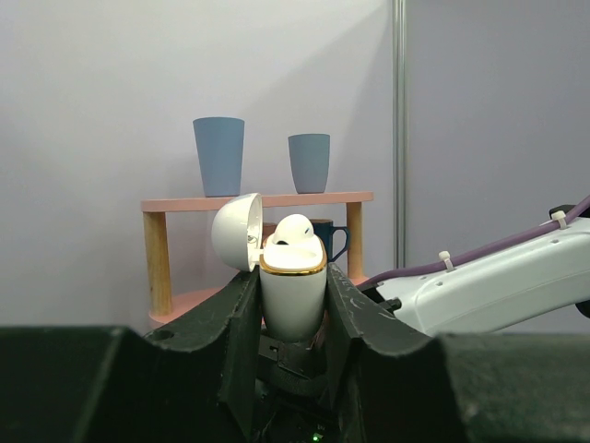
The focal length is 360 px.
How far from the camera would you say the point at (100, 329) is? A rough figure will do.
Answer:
It's 4 centimeters away.
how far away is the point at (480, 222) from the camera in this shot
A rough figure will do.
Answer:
90 centimeters or so.
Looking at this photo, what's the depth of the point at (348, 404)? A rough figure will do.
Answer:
The camera is 7 centimeters from the point at (348, 404).
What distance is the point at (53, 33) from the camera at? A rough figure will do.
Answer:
Its depth is about 57 centimeters.
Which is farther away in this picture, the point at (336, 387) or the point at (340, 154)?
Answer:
I'd go with the point at (340, 154).
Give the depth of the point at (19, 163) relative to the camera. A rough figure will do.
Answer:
About 56 centimeters.
